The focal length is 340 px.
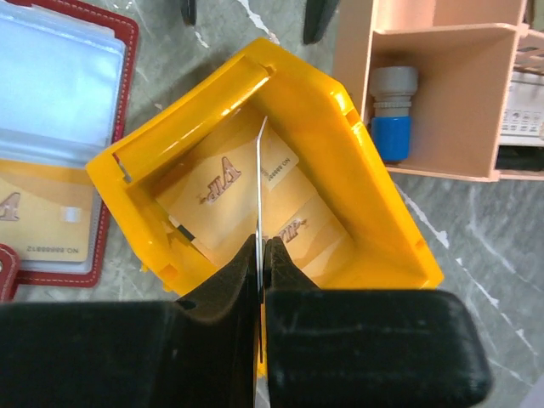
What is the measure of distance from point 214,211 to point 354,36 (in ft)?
0.473

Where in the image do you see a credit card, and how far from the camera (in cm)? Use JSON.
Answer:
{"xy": [258, 183], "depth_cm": 21.9}

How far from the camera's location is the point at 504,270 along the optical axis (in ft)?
1.169

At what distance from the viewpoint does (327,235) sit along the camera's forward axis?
9.70 inches

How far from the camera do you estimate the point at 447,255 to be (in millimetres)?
320

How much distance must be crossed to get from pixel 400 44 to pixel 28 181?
0.232m

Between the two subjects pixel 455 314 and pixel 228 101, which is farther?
pixel 228 101

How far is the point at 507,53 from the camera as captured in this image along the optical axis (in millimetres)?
181

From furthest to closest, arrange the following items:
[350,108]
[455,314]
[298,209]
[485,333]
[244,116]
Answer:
[485,333], [298,209], [244,116], [350,108], [455,314]

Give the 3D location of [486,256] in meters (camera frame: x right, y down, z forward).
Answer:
(0.214, 0.056, 0.341)

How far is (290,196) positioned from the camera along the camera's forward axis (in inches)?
9.09

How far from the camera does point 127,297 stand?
0.718 feet

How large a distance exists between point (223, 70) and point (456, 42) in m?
0.140

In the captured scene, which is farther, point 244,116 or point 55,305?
point 244,116

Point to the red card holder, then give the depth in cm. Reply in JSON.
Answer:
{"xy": [51, 144], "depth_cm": 17.9}

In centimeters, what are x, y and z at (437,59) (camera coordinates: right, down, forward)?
(10.5, -9.4, 21.9)

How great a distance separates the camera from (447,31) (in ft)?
0.608

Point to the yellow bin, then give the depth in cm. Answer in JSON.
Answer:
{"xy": [378, 200], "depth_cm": 18.6}

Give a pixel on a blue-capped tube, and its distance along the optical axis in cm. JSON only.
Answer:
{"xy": [393, 127], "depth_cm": 23.5}

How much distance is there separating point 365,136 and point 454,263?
22.4 centimetres

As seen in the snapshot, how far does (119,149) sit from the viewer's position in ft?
0.556
